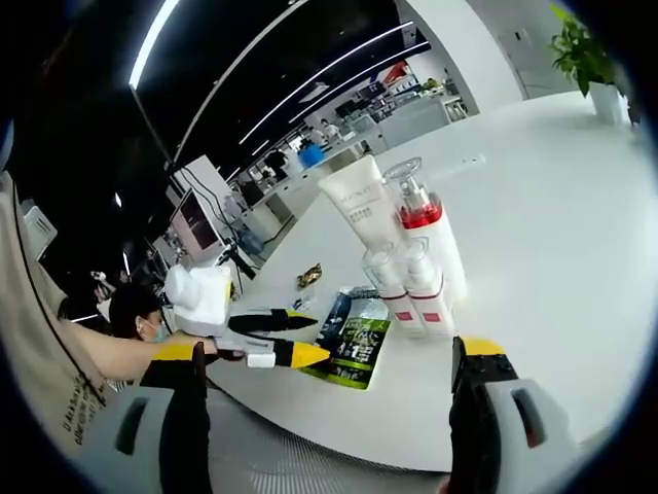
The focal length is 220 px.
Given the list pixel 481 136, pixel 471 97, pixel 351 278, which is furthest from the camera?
pixel 471 97

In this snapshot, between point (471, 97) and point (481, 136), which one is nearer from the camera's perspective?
point (481, 136)

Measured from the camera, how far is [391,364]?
20.3cm

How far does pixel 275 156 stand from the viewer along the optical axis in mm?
3609

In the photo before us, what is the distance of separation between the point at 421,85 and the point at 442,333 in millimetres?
5255

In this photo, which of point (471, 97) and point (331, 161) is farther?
point (331, 161)

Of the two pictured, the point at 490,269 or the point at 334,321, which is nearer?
the point at 490,269

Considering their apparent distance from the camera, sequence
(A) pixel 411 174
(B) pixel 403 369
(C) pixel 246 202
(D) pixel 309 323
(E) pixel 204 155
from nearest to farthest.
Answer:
1. (A) pixel 411 174
2. (B) pixel 403 369
3. (D) pixel 309 323
4. (C) pixel 246 202
5. (E) pixel 204 155

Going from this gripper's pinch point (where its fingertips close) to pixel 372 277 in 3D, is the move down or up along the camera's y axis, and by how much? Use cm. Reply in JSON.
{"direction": "up", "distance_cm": 2.9}

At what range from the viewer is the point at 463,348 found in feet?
0.259

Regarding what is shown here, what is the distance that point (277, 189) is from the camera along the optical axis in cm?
312.6

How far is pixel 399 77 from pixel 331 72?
4.960 feet

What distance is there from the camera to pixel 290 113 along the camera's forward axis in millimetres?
4119

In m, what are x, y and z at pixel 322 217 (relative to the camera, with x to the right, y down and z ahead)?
(-0.018, -0.097, 0.746)

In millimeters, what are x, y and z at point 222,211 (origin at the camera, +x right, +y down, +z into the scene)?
(-1934, -630, 3624)

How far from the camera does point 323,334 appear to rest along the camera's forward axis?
0.973ft

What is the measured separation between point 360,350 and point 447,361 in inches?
4.26

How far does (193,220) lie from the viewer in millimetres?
658

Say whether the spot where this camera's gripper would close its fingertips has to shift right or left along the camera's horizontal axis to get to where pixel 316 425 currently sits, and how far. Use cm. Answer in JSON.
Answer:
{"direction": "left", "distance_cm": 2.4}

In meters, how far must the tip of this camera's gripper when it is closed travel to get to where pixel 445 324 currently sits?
0.107

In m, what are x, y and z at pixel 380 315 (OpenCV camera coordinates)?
(0.070, 0.091, 0.267)

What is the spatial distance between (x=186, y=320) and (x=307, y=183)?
109.62 inches

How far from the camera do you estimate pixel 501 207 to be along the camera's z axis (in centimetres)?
26.4

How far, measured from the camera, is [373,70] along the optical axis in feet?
11.550

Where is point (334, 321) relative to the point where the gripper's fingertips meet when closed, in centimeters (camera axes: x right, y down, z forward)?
(-0.1, 5.7, 17.9)

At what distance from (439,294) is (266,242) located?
3.694m

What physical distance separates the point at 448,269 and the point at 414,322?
0.061m
